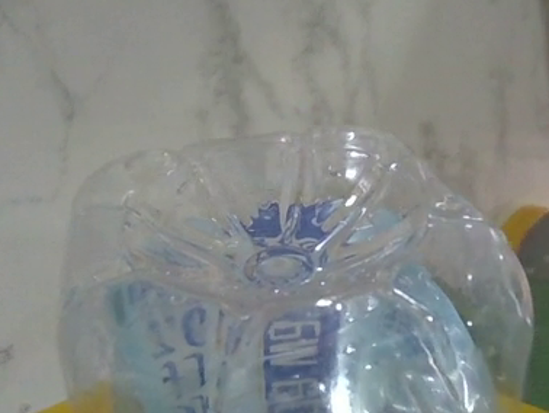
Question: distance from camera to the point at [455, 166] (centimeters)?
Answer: Approximately 39.7cm.

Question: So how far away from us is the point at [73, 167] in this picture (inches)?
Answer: It's 8.5in away.

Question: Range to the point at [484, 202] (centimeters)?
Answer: Roughly 43.8cm from the viewpoint.

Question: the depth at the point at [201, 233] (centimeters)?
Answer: I'd say 10.8cm.

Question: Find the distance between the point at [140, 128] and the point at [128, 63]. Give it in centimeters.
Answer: The distance is about 2.5cm.

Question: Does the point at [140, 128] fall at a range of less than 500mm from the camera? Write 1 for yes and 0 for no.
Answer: 1

